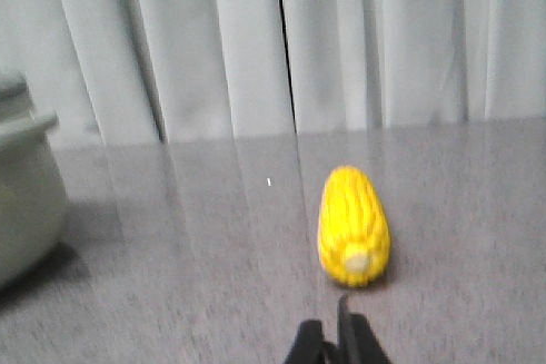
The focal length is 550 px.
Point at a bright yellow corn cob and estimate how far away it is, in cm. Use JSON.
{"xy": [354, 233], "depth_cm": 36.8}
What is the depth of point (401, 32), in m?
0.72
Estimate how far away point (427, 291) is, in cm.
37.2
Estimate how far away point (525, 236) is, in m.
0.43
